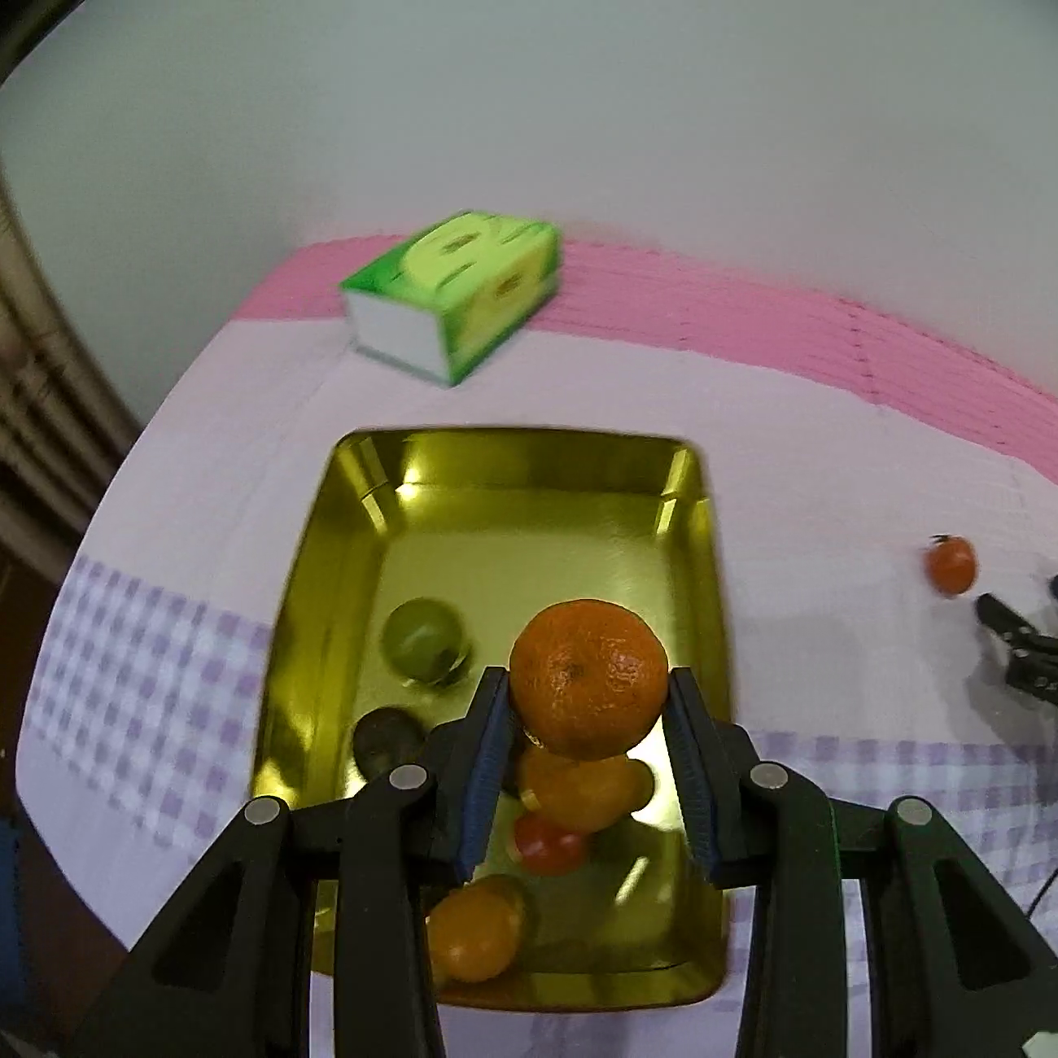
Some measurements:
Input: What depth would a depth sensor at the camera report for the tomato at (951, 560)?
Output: About 0.237 meters.
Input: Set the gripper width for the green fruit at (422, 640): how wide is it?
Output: About 0.035 meters.
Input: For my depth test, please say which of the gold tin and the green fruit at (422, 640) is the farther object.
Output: The gold tin.
